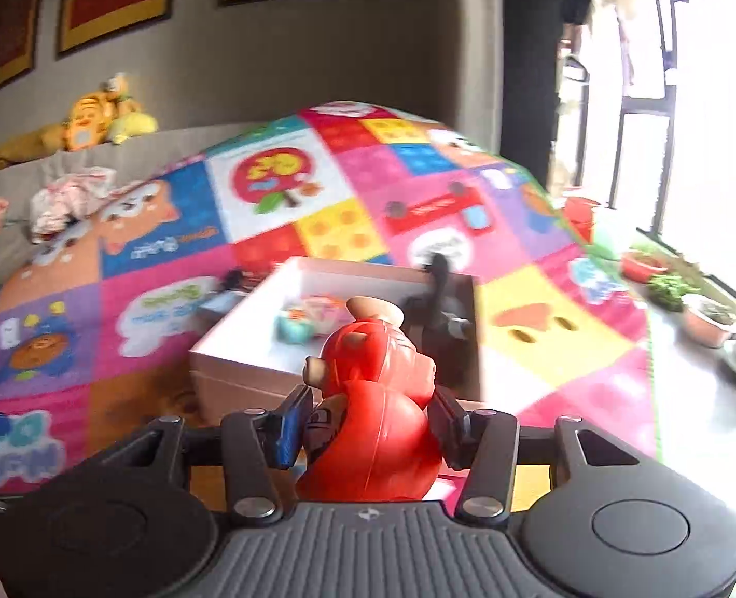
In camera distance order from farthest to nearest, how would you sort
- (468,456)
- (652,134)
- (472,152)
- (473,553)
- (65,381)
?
1. (652,134)
2. (472,152)
3. (65,381)
4. (468,456)
5. (473,553)

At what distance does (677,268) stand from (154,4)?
10.018 ft

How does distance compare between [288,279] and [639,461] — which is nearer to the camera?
[639,461]

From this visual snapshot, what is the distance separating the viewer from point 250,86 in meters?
1.22

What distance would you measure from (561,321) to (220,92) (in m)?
1.38

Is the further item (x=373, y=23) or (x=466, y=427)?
(x=373, y=23)

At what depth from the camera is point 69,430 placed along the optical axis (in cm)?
24.5

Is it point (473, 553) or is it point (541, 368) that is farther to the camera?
point (541, 368)

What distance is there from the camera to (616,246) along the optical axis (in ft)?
7.33

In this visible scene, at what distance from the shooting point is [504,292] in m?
0.49

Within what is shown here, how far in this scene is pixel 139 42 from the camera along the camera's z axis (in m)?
1.14

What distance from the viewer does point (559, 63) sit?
2.988 ft

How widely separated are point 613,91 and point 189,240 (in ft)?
11.16

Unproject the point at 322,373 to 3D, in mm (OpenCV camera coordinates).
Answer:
(-16, 26, 131)

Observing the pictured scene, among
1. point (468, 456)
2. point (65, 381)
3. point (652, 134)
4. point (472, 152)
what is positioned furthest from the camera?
point (652, 134)

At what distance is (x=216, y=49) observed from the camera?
1.17 m

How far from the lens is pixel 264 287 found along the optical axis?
344 millimetres

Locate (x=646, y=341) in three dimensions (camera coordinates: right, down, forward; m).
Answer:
(0.358, 0.053, 0.402)

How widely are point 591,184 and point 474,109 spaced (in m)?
3.02

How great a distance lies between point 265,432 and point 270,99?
1409 millimetres

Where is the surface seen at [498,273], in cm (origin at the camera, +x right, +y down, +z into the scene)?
(18.1, -3.6, 51.9)

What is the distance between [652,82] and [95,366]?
317.9 centimetres

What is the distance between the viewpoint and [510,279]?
20.11 inches
